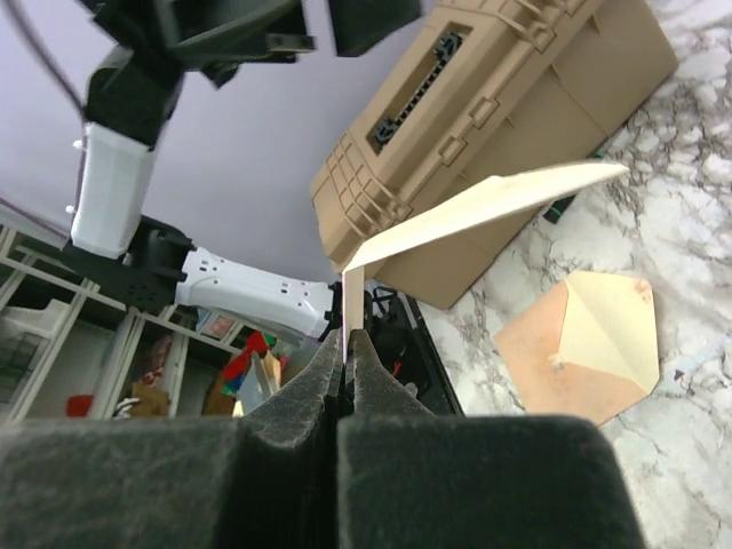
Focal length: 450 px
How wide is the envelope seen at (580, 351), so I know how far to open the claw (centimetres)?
around 16.0 cm
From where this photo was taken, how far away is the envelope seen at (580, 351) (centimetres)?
around 45.8 cm
